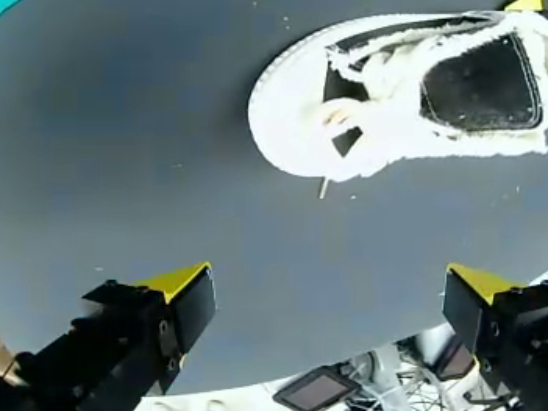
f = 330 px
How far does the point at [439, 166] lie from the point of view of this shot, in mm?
Around 256 millimetres

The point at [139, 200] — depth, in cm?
Around 26.4 centimetres

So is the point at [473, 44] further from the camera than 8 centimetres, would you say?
Yes

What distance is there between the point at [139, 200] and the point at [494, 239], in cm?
Around 34.7 centimetres

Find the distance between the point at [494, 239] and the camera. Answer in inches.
Around 11.6 inches

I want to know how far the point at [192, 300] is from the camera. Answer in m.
Around 0.102 metres

